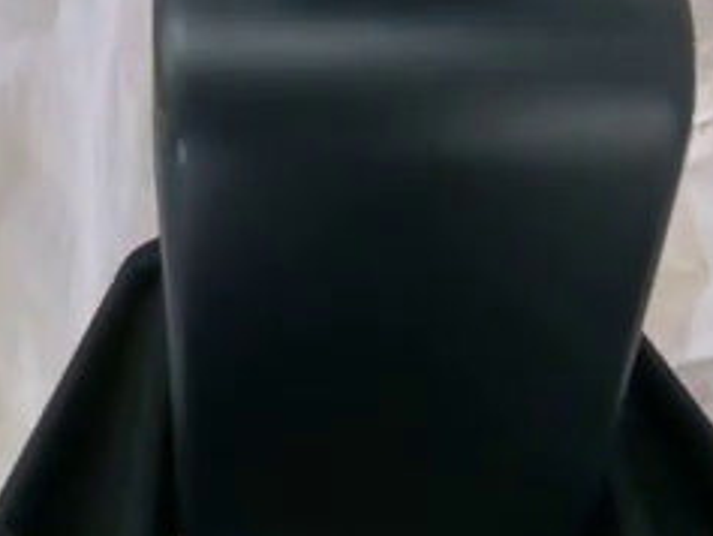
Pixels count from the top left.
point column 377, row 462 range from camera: 78 millimeters
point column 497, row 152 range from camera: 64 millimeters
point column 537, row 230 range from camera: 67 millimeters
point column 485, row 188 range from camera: 65 millimeters
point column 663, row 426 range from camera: 98 millimeters
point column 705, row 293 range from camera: 192 millimeters
